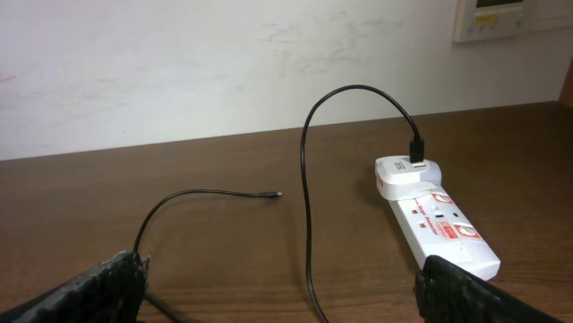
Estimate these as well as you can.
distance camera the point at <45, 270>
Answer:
Somewhere near 342 mm.
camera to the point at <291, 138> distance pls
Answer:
It's roughly 584 mm from the lens.
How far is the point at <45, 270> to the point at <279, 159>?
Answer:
352 mm or so.
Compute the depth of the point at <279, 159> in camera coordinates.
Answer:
Roughly 514 mm from the viewpoint.
